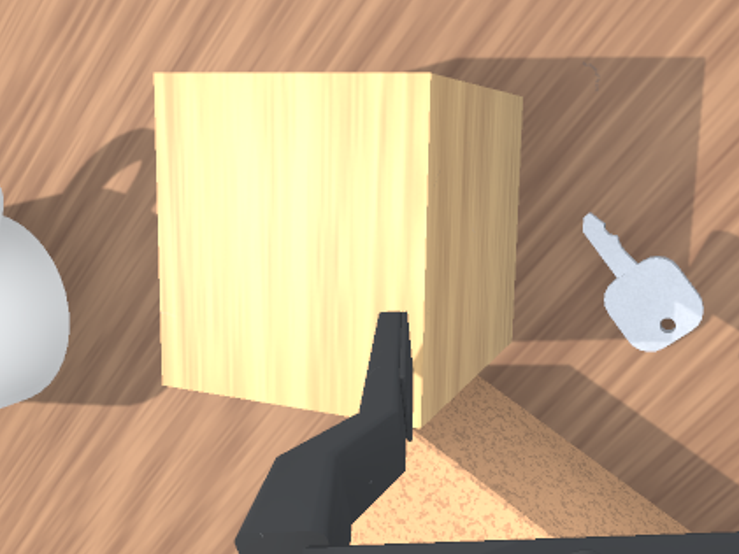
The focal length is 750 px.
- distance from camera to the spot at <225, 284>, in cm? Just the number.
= 16.1
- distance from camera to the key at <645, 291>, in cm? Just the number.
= 18.7
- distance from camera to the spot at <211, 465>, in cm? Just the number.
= 26.1
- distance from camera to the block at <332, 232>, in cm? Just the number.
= 14.8
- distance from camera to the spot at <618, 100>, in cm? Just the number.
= 18.6
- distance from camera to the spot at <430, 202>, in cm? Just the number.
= 14.0
